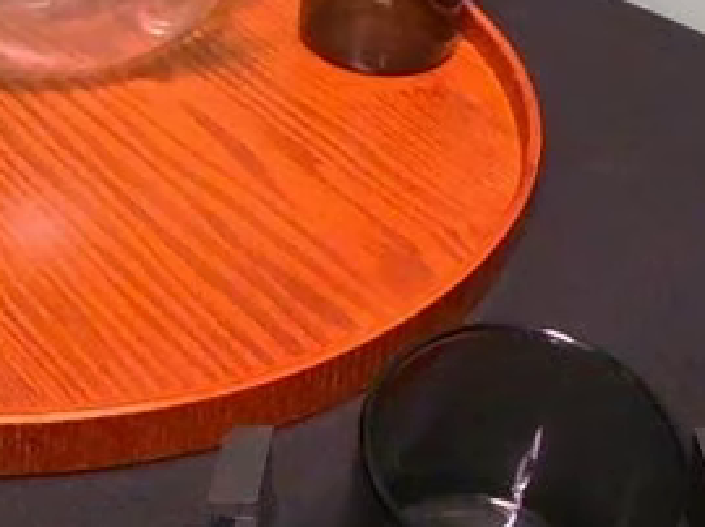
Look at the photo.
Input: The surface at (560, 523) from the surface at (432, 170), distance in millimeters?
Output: The surface at (560, 523) and the surface at (432, 170) are 151 millimeters apart.
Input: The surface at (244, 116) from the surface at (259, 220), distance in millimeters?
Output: The surface at (244, 116) and the surface at (259, 220) are 60 millimeters apart.
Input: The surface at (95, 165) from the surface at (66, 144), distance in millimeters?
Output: The surface at (95, 165) and the surface at (66, 144) are 15 millimeters apart.
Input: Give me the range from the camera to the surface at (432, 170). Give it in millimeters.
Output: Seen from the camera, the surface at (432, 170) lies at a depth of 362 millimeters.
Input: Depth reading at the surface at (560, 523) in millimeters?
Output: The surface at (560, 523) is at a depth of 244 millimeters.
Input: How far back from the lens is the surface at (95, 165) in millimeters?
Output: The range from the camera to the surface at (95, 165) is 343 millimeters.
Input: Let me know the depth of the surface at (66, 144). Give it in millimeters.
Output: In this image, the depth of the surface at (66, 144) is roughly 350 millimeters.
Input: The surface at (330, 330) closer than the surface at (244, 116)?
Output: yes
